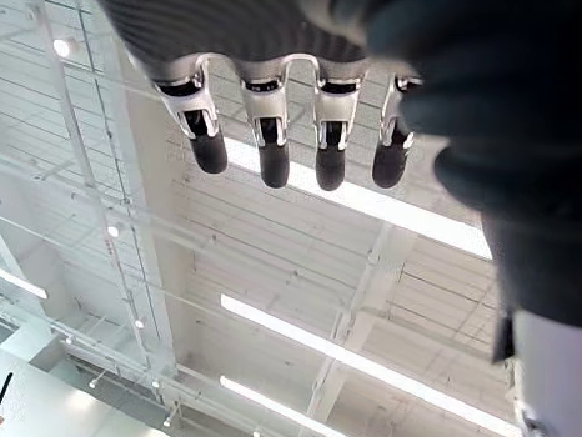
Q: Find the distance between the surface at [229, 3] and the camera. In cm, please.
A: 7.4 cm.
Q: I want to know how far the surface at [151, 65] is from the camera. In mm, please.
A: 105 mm.
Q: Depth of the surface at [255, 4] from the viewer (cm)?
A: 7.4 cm.
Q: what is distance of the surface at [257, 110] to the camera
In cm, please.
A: 14.7 cm.
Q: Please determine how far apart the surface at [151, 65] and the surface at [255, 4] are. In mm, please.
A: 43 mm.
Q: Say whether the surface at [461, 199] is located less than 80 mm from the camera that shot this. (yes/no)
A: Yes.
